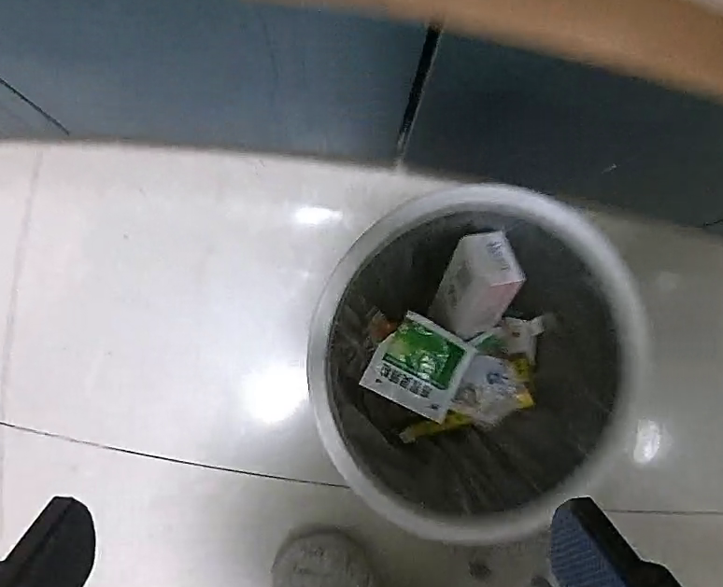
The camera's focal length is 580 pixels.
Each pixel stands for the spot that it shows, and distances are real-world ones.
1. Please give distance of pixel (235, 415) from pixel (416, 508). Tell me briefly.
The straight-line distance between pixel (235, 415) and pixel (416, 508) is 12.2 in.
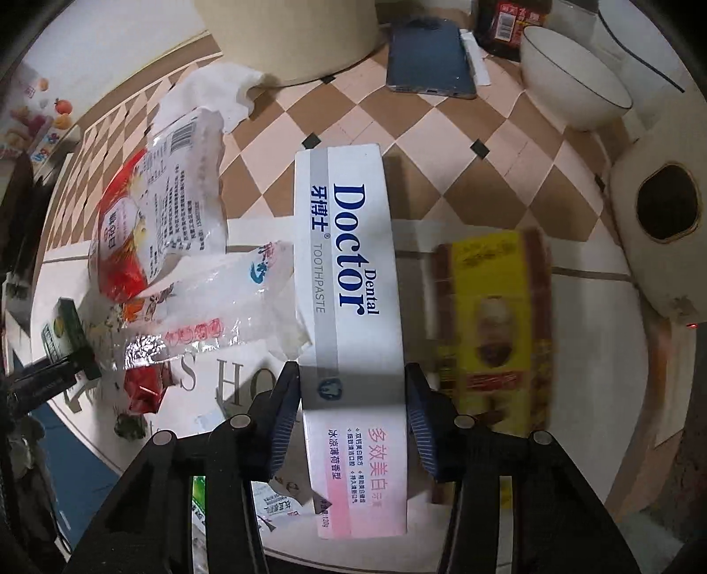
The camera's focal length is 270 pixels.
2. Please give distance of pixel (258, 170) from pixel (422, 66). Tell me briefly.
The straight-line distance between pixel (258, 170) and pixel (422, 66) is 5.9 in.
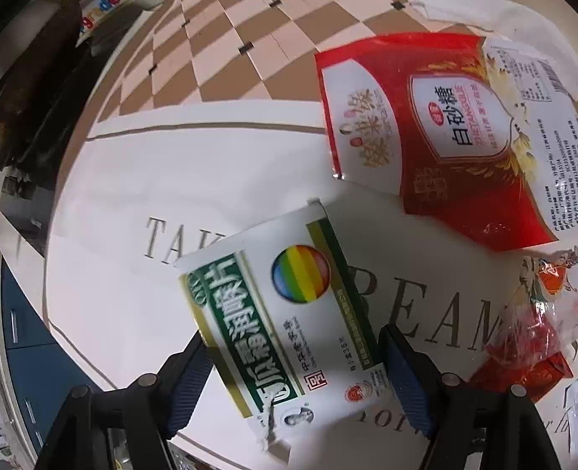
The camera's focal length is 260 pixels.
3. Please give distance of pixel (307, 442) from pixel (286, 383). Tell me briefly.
The straight-line distance between pixel (307, 442) and pixel (286, 383) is 2.1 in.
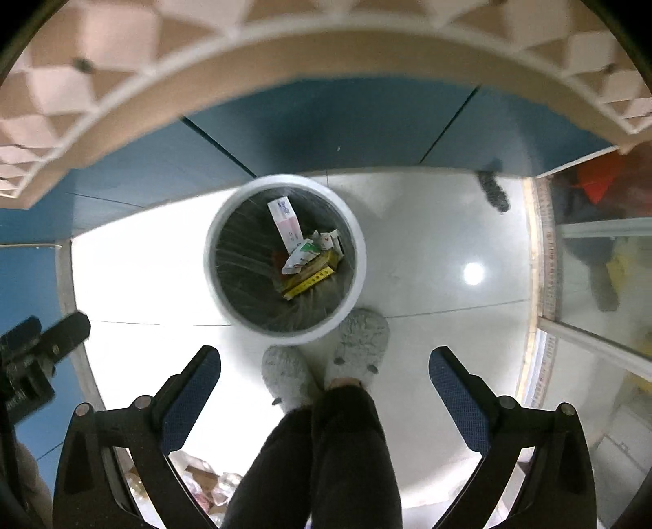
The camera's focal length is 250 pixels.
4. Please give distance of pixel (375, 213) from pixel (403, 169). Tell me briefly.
The straight-line distance between pixel (375, 213) and pixel (403, 169) is 5.6 in.
